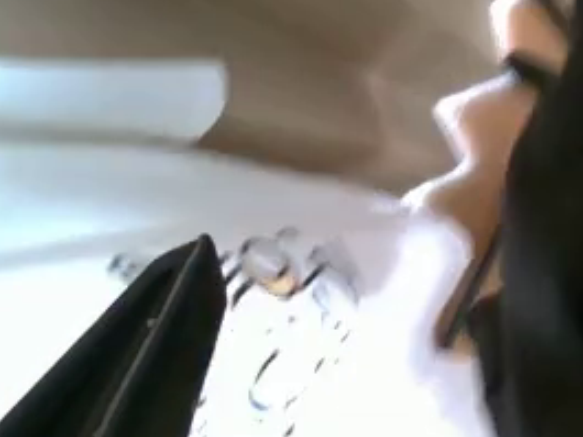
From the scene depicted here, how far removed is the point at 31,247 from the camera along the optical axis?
16.85 inches

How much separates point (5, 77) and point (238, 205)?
0.627 feet

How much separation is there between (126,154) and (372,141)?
430 mm

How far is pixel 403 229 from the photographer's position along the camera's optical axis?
31.04 inches

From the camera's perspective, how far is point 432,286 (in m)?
0.81

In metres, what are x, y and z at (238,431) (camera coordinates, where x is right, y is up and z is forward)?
(-0.035, -0.144, 0.487)

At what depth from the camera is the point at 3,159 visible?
453 millimetres

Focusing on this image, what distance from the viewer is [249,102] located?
67.8cm

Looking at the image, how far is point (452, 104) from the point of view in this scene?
47.18 inches

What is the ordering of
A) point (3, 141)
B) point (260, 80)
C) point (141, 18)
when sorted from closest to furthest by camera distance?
point (3, 141), point (141, 18), point (260, 80)

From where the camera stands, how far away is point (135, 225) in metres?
0.50

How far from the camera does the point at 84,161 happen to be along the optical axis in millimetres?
501

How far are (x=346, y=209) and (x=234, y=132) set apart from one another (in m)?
0.14

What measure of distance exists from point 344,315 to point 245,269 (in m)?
0.12

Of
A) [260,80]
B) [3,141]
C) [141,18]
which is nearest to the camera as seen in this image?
[3,141]

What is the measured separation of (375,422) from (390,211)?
0.27 meters

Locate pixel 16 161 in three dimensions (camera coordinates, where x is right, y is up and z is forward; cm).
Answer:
(-15.5, 3.1, 45.9)

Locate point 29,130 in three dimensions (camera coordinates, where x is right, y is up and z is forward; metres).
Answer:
(-0.154, 0.051, 0.478)

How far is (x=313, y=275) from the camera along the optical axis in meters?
0.60

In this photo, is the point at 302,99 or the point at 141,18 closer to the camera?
the point at 141,18

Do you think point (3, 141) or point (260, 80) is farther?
point (260, 80)

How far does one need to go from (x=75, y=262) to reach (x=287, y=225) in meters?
0.22
